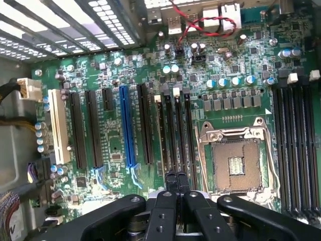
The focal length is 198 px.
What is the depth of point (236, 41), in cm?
21.2
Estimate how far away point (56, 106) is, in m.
0.222
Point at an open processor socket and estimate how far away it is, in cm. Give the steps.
Location: (236, 163)
Opposite edges: (202, 166), (273, 161)
Span in the image = √((273 - 202)² + (166 - 161)²) = 71 px
Physical span ≈ 7.5 cm
Depth = focal length × physical span / span in the image = 198 × 7.5 / 71 = 20.9 cm
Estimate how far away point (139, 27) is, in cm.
19.4
